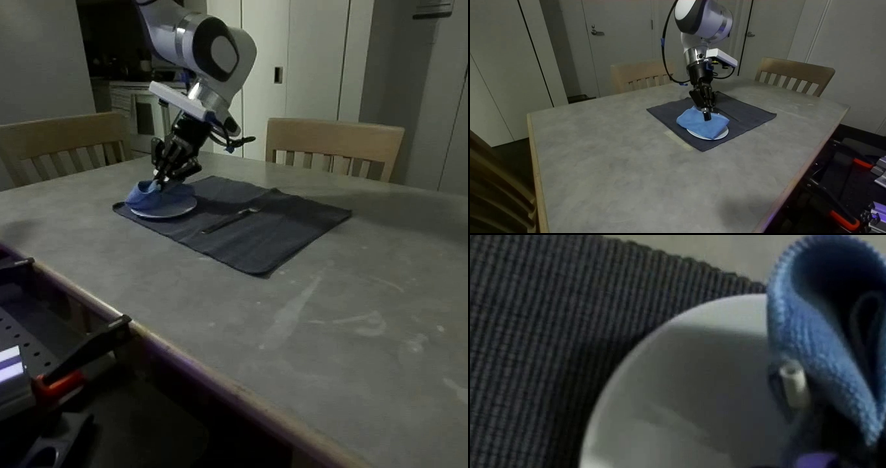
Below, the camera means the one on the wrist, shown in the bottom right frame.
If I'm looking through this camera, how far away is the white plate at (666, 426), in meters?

Its depth is about 0.193 m.

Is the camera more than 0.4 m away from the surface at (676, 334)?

No.

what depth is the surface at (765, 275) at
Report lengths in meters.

Looks like 0.227 m.

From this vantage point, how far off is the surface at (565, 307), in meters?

It's about 0.204 m away.

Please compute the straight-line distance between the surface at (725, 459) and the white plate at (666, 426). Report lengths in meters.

Estimated: 0.023 m.

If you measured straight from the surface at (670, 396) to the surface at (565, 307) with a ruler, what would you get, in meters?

That's roughly 0.048 m.

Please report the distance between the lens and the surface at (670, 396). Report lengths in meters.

I'd say 0.196 m.

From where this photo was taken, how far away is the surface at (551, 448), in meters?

0.190 m or so.

